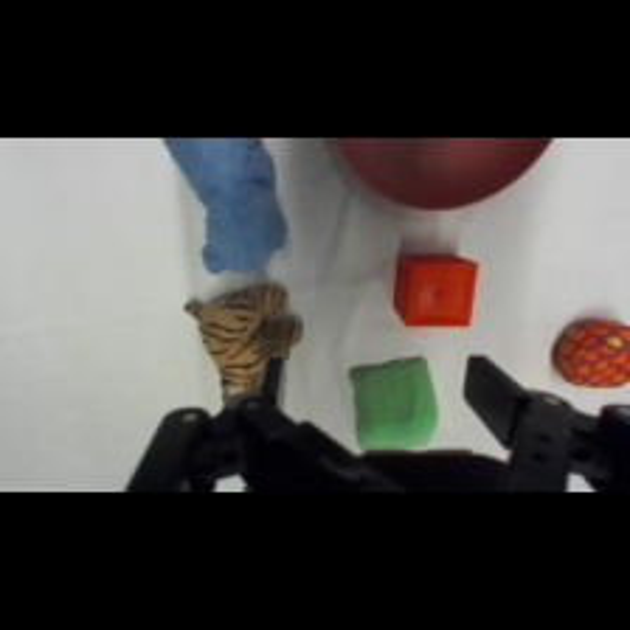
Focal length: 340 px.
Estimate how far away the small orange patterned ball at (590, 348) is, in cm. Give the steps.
True span: about 6.5 cm
Edges: (590, 319), (590, 386)
Span in pixels = 386 - 319 = 67 px
Distance = focal length * true span / span in pixels = 340 * 6.5 / 67 = 33.0 cm
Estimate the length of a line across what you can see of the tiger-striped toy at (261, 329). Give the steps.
True span: about 9.1 cm
Edges: (210, 351), (293, 316)
Span in pixels = sqrt((293 - 210)^2 + (351 - 316)^2) = 90 px
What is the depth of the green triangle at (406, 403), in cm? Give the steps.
True span: about 7.8 cm
Edges: (357, 410), (435, 400)
Span in pixels = sqrt((435 - 357)^2 + (410 - 400)^2) = 79 px
Distance = focal length * true span / span in pixels = 340 * 7.8 / 79 = 33.6 cm
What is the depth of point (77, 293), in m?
0.35
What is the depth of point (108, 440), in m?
0.40
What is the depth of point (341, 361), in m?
0.37
